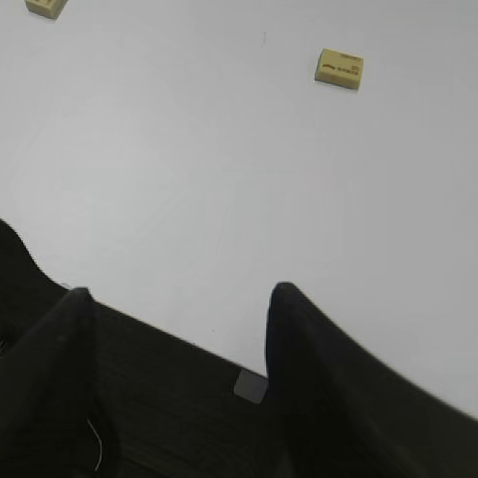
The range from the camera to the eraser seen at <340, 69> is 36 cm.
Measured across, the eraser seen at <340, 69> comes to 3 cm.
